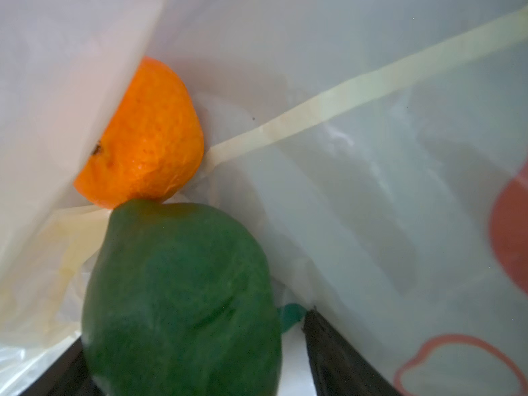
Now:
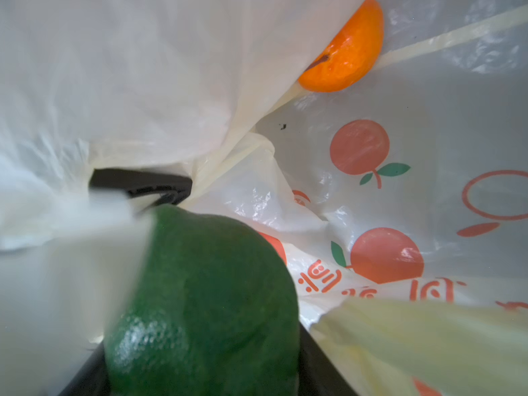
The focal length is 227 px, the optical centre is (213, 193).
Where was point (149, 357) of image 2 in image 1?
moved
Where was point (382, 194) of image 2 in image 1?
[325, 278]
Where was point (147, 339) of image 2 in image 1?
moved
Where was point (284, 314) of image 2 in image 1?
on the gripper
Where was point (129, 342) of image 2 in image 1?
moved
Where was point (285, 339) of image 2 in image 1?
on the gripper
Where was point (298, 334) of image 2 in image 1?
on the gripper
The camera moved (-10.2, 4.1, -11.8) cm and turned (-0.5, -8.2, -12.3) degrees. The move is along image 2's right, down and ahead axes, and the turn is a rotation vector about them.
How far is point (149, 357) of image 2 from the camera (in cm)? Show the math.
Same point in image 1: it moved, so can't triangulate
Depth by eye ~ 6.2 cm
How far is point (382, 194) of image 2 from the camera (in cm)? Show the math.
Same point in image 1: (325, 278)
Lens distortion: small, but non-square pixels can throw off triangulation
Depth by eye ~ 20.4 cm
